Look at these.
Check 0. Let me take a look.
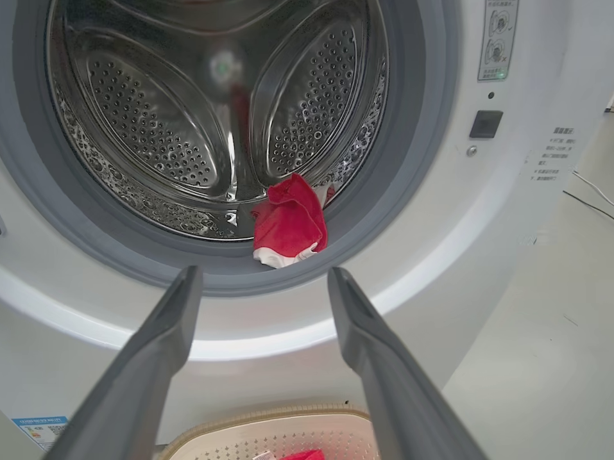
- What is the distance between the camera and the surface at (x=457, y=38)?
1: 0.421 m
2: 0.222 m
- 2
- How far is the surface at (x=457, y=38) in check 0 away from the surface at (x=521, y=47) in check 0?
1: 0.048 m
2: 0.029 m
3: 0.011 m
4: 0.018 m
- 1
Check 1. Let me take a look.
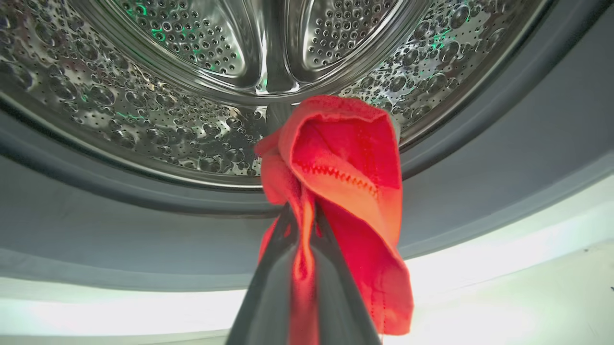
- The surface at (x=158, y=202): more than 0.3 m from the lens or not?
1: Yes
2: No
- 2
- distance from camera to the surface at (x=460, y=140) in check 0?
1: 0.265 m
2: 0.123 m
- 1
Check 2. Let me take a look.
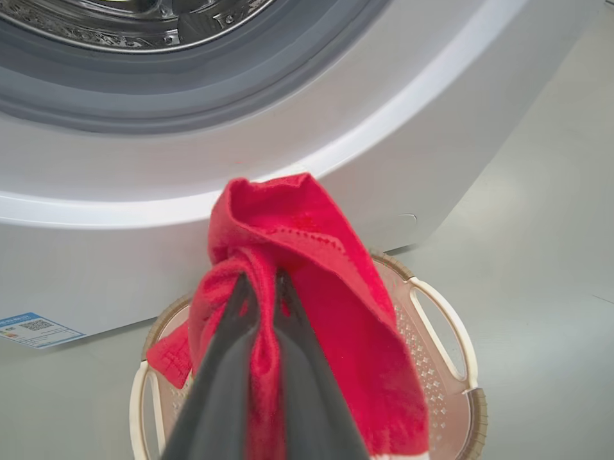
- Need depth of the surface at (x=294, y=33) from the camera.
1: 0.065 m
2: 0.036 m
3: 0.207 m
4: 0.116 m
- 3
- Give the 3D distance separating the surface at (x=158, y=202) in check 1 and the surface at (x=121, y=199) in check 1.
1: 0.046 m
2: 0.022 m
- 2
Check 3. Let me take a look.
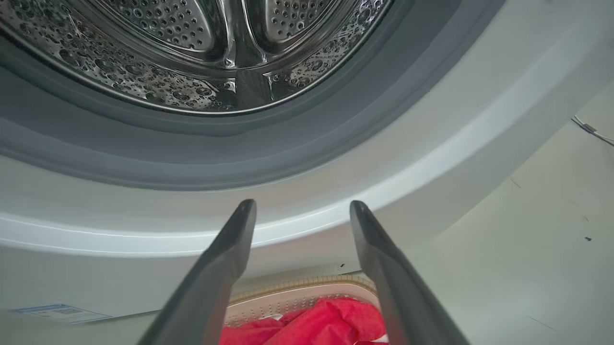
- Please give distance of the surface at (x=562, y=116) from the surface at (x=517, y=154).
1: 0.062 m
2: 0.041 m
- 2
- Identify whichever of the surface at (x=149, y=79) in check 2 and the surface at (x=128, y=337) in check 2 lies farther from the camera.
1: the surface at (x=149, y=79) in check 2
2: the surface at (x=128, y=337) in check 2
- 2
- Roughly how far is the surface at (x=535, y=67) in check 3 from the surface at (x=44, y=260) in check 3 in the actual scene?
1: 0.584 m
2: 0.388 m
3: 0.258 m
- 2
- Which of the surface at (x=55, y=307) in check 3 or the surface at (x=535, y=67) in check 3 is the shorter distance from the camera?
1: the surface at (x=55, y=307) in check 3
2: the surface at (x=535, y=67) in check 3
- 2
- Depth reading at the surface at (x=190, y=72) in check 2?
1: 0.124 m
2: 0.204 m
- 2
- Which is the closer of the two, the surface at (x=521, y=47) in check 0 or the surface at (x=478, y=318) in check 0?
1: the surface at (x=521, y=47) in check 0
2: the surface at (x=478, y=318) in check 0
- 1
